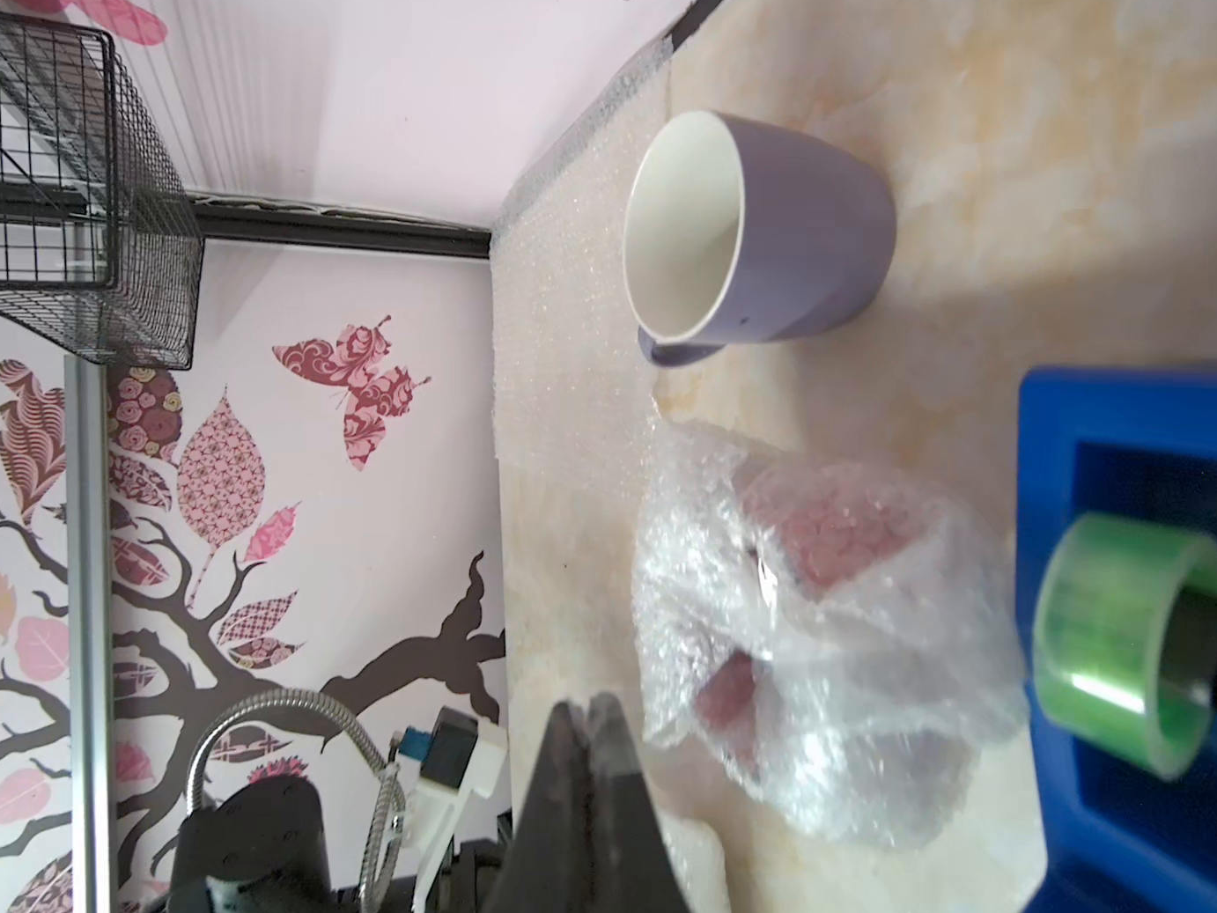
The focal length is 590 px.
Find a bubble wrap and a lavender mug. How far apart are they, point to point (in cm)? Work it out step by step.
Bubble wrap: pixel (823, 595), depth: about 16.4 cm
Lavender mug: pixel (759, 239), depth: about 20.8 cm
Offset across the image: about 10.3 cm
Depth offset = 20.8 - 16.4 = 4.4 cm
Total distance = sqrt(offset across the image^2 + depth offset^2) = sqrt(10.3^2 + 4.4^2) = 11.2 cm
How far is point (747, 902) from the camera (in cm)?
33.9
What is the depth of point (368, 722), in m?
0.737
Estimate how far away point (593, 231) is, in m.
0.507
